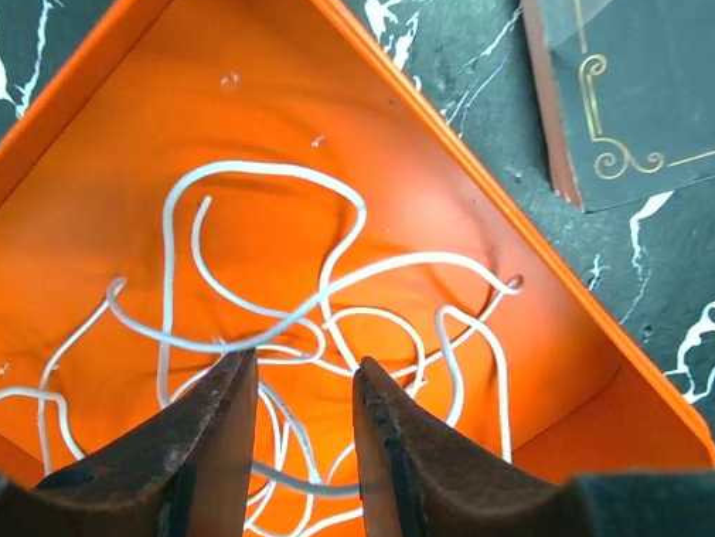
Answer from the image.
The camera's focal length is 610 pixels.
The estimated depth of point (x=367, y=199) from the camera is one hundred eighty-three millimetres.
In this image, the depth of point (x=37, y=349) is roughly one hundred ninety-six millimetres.
The direct distance between point (x=368, y=367) and point (x=37, y=349) works out to one hundred thirty millimetres.
The scene depth at point (x=368, y=367) is one hundred twenty-six millimetres.
The estimated distance from point (x=227, y=146) to point (x=34, y=269) is seventy-four millimetres.
Point (x=470, y=299) and point (x=183, y=318) are ninety-three millimetres apart.
Along the camera's viewing axis, point (x=183, y=318) is one hundred ninety-five millimetres out.
